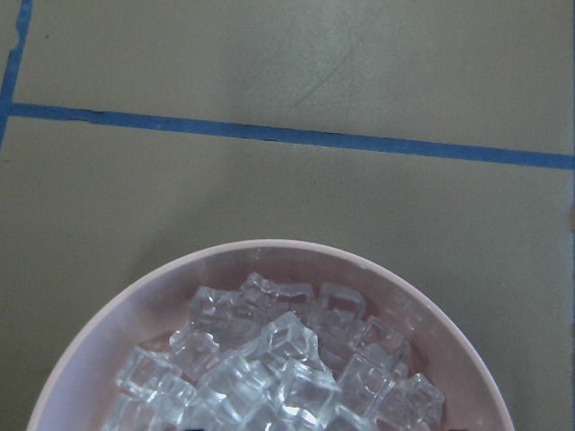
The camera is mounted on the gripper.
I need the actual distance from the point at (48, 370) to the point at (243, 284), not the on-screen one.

15.0 centimeters.

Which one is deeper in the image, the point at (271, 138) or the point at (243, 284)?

The point at (271, 138).

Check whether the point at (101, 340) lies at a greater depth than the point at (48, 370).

No.

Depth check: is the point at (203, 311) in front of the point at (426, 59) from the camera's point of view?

Yes.

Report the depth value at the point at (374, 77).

29.2 centimeters.

